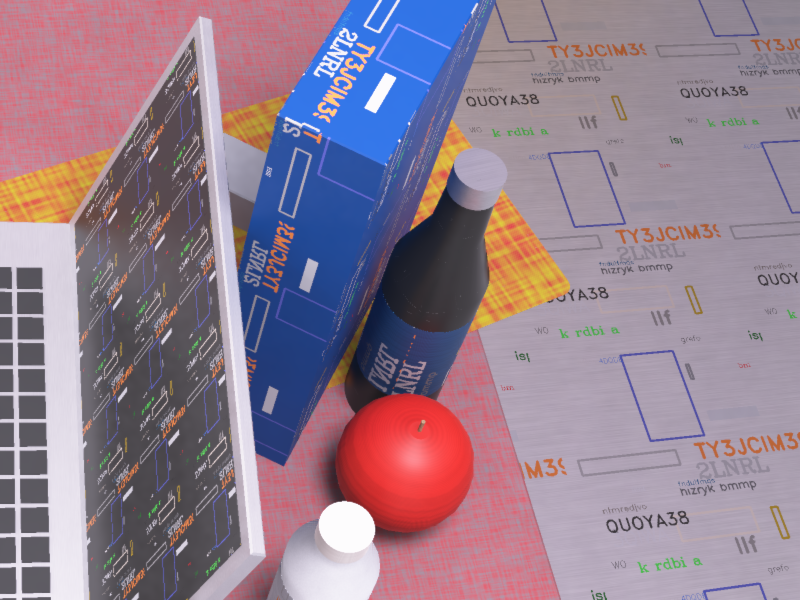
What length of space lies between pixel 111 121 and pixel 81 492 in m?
0.299

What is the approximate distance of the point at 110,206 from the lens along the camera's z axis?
1.078 m

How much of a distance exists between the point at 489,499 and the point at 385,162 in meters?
0.328

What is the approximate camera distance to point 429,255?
99.6cm

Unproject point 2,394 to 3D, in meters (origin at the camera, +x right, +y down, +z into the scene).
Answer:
(-0.240, 0.057, 1.062)

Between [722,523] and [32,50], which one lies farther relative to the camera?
[722,523]

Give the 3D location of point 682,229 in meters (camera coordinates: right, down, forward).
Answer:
(0.401, -0.100, 2.497)

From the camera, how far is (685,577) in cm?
217.1

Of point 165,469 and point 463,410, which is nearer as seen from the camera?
point 165,469

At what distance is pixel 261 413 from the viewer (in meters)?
1.055

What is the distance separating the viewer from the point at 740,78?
2.701m

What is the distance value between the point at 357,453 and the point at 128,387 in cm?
14.1

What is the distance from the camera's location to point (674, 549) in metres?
2.191

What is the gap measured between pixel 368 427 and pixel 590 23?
69.22 inches

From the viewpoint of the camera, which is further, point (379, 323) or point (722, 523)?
point (722, 523)

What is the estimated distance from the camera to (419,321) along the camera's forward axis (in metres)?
1.024

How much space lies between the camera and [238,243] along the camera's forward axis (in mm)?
1180
